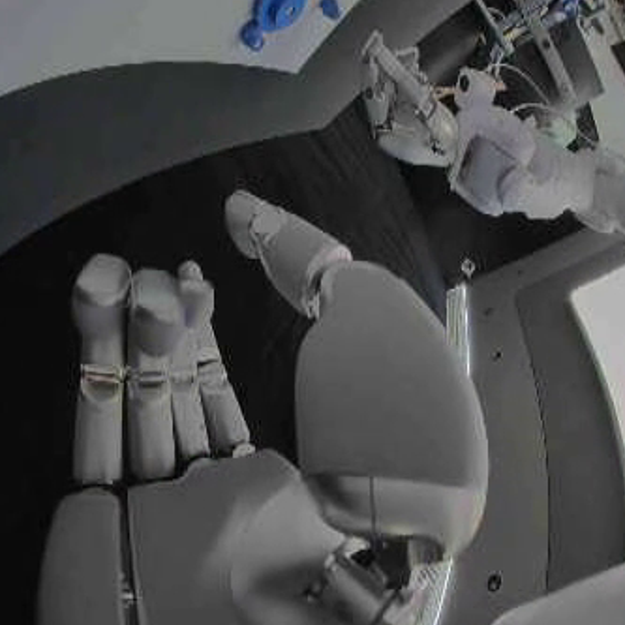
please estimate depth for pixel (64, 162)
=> 0.137 metres
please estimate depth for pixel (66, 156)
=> 0.135 metres
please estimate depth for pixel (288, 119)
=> 0.499 metres
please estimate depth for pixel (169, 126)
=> 0.234 metres
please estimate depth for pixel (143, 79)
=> 0.148 metres
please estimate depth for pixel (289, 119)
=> 0.508 metres
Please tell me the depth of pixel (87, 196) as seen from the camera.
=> 0.202 metres
